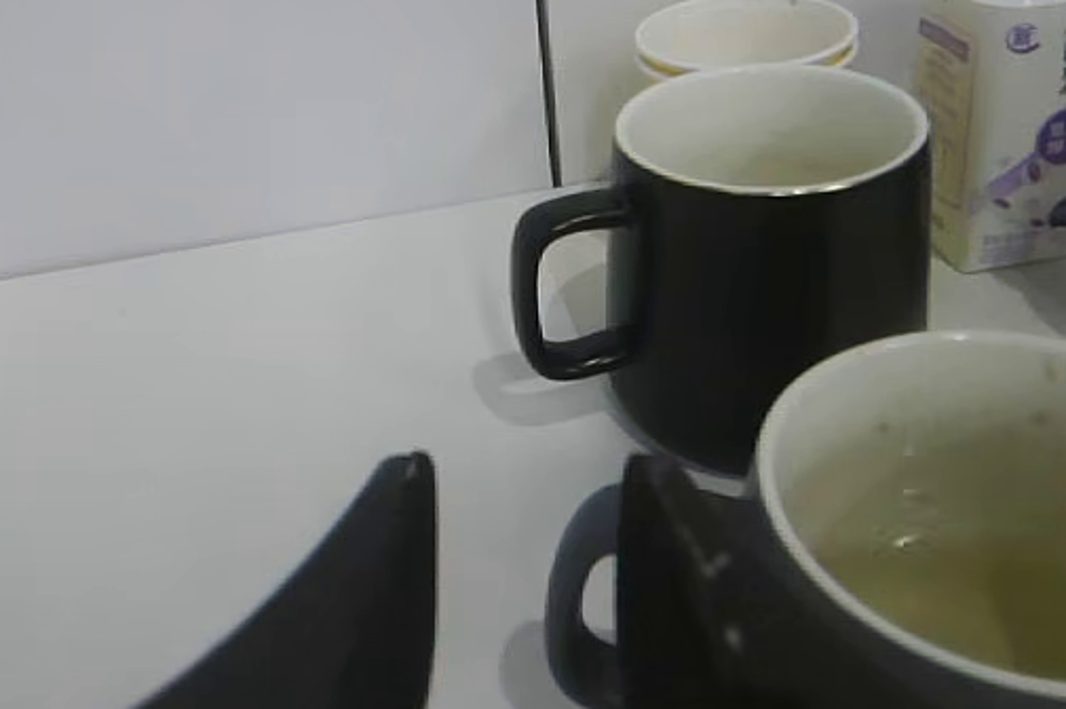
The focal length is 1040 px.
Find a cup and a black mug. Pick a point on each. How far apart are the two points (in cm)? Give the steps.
Cup: at (748, 28), depth ~ 36.5 cm
Black mug: at (763, 212), depth ~ 24.3 cm
Offset across the image ~ 7.4 cm
Depth offset = 36.5 - 24.3 = 12.2 cm
Distance = sqrt(offset across the image**2 + depth offset**2) = sqrt(7.4**2 + 12.2**2) = 14.3 cm
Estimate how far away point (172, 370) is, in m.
0.347
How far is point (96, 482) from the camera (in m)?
0.302
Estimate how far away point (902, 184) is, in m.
0.250
